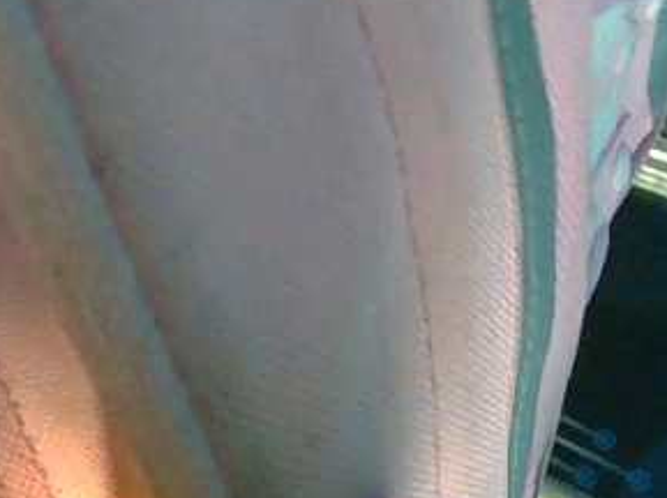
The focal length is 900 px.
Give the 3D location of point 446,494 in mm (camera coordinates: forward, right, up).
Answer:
(111, 14, -30)

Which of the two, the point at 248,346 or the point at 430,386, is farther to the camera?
the point at 430,386

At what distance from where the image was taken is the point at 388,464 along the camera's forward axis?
0.092 meters

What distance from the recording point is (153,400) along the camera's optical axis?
69 mm

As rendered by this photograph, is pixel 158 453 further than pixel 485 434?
No

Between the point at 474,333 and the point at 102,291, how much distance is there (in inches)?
2.25

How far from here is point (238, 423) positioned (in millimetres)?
74

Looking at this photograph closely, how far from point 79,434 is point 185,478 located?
15 mm

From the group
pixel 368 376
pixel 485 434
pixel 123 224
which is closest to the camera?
pixel 123 224

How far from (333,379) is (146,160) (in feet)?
0.094

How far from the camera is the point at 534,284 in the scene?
12.2 centimetres

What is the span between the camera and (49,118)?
62mm

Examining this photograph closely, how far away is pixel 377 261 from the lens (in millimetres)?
92

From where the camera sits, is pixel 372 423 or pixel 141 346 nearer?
pixel 141 346

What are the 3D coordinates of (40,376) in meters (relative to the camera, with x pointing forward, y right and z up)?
(0.080, -0.026, -0.012)

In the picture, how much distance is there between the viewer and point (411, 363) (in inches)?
3.89

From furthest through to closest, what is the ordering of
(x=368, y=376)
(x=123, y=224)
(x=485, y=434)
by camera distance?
(x=485, y=434) → (x=368, y=376) → (x=123, y=224)

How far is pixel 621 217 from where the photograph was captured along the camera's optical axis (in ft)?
2.846

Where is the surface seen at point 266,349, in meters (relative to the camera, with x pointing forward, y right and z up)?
(0.077, -0.006, -0.009)

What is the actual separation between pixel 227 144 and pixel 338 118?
0.64 inches

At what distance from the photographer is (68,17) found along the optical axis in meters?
0.061

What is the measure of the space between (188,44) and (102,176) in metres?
0.013
